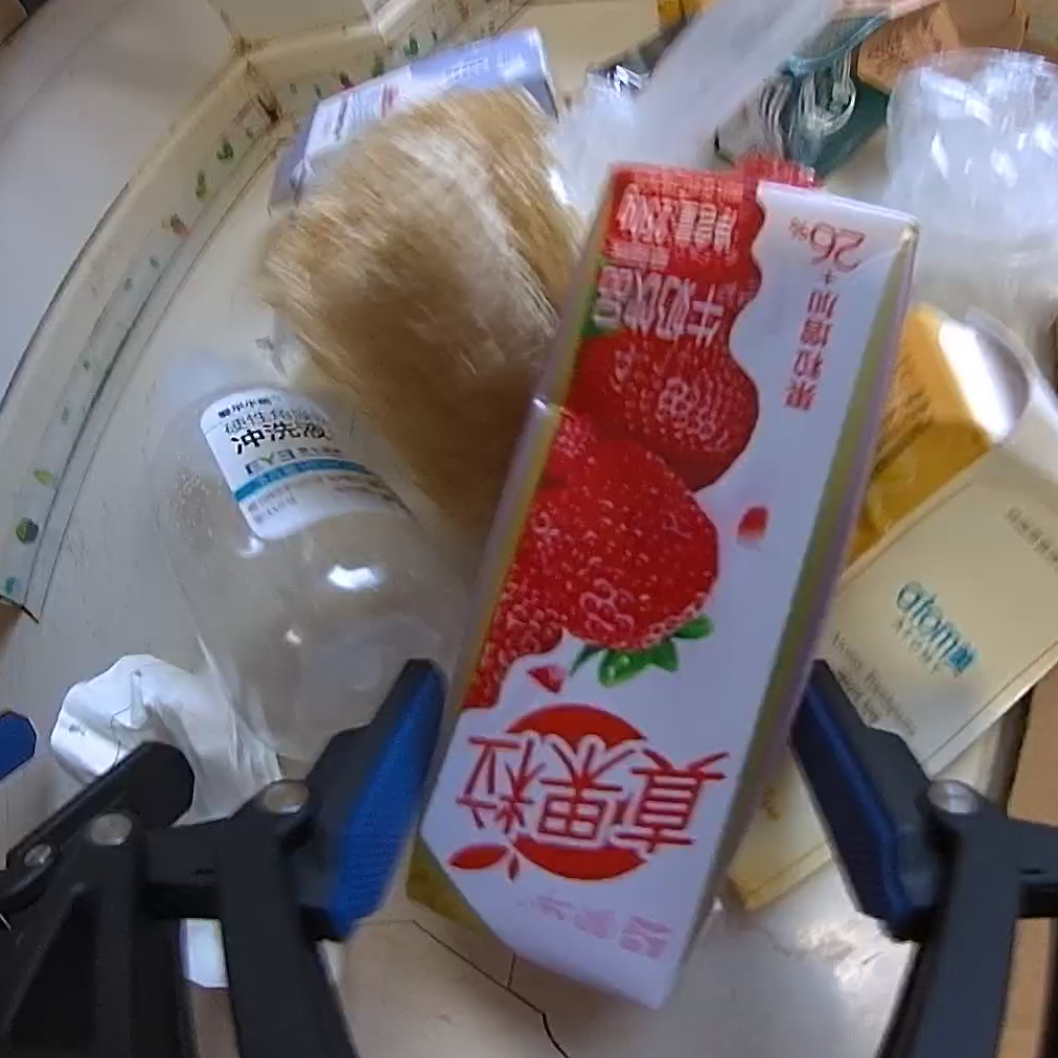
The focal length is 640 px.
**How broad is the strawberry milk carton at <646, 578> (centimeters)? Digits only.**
4.8

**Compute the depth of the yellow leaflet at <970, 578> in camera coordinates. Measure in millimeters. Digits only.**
116

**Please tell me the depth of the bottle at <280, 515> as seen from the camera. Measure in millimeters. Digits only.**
101

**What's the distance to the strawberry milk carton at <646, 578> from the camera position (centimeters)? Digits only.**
8.7

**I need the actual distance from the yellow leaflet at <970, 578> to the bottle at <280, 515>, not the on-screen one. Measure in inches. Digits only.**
5.2

